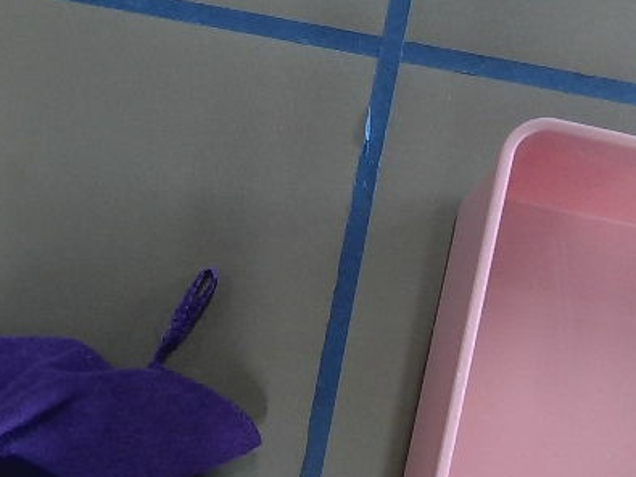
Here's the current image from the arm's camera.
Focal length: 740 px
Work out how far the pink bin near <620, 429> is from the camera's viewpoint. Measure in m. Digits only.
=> 0.334
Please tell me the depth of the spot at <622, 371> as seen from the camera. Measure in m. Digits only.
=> 0.336
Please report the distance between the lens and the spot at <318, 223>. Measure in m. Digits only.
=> 0.341
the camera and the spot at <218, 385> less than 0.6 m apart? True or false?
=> true
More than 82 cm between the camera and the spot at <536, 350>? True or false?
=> false
